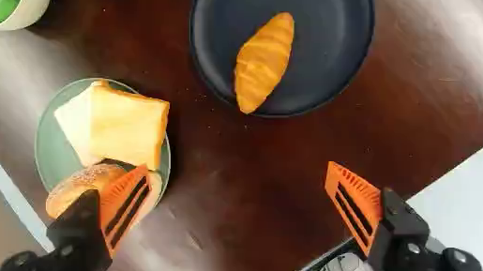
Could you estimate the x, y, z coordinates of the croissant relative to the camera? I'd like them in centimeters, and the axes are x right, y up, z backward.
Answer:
3.4, 8.2, -29.0
